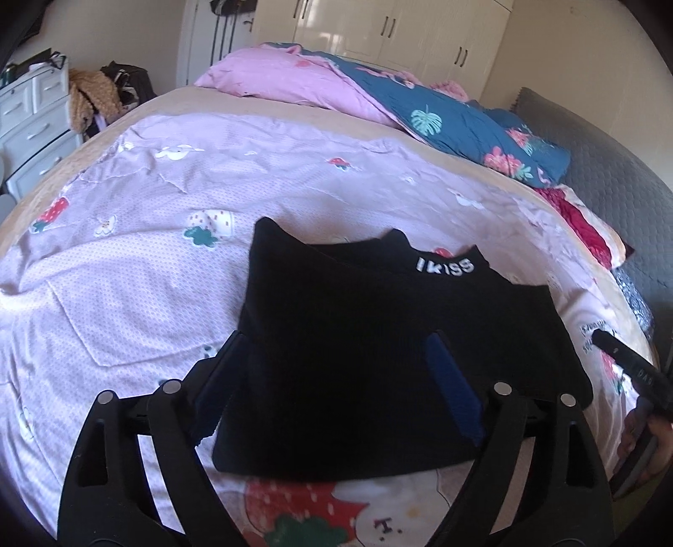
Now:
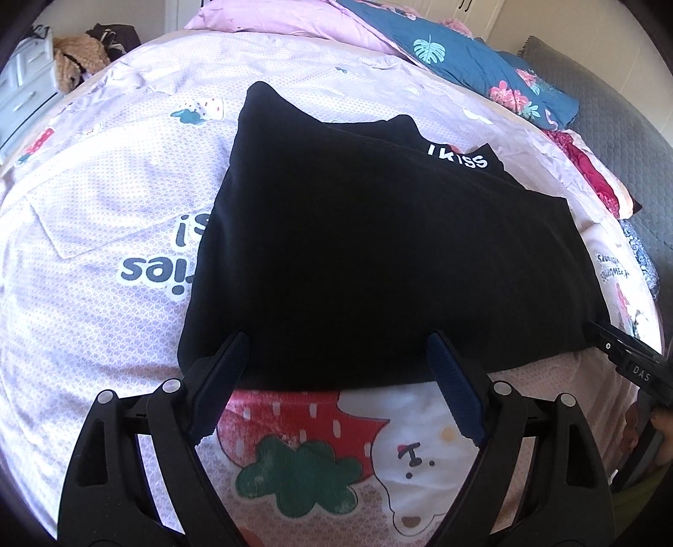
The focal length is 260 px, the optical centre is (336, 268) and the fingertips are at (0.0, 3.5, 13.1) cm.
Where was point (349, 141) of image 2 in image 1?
[346, 274]
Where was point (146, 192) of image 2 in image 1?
[170, 317]
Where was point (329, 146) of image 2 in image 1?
[330, 281]
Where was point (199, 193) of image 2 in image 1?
[218, 325]
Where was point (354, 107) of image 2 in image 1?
[353, 216]
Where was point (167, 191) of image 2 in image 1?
[189, 319]
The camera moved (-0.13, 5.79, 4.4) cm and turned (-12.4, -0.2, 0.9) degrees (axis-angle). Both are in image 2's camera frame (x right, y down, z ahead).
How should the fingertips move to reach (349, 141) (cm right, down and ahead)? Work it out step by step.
Same point in image 1: (346, 274)
Lens distortion: too large to triangulate
Estimated depth ≈ 17.4 cm
Right of the camera ≈ 1.0 cm
Down from the camera ≈ -9.3 cm
Offset = (right, down, depth) - fingertips = (1.0, -9.3, 17.4) - (0.0, 3.5, 13.1) = (1.0, -12.8, 4.3) cm
Is that point where the fingertips would close? no
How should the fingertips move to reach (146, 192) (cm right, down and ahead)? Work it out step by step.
Same point in image 1: (170, 317)
Lens distortion: too large to triangulate
Estimated depth ≈ 14.5 cm
Right of the camera ≈ -13.8 cm
Down from the camera ≈ -5.5 cm
Offset = (right, down, depth) - fingertips = (-13.8, -5.5, 14.5) - (0.0, 3.5, 13.1) = (-13.8, -9.0, 1.4) cm
Is that point where the fingertips would close? no
